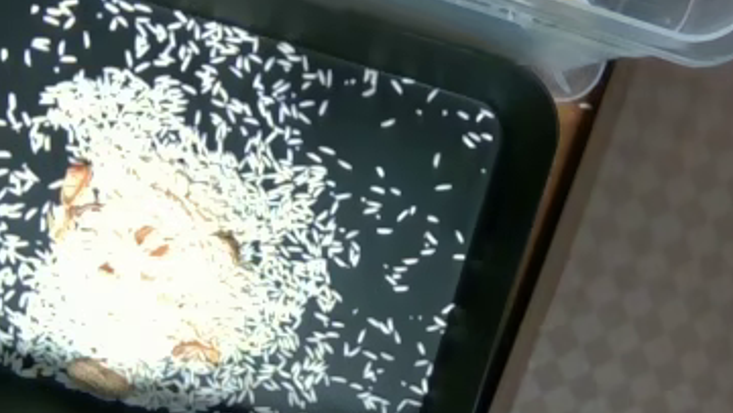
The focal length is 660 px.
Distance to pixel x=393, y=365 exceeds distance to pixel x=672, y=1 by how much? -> The gap is 5.4 centimeters.
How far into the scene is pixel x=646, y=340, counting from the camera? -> Roughly 30.0 centimeters from the viewpoint.
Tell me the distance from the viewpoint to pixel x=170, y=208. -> Roughly 27.8 centimeters.
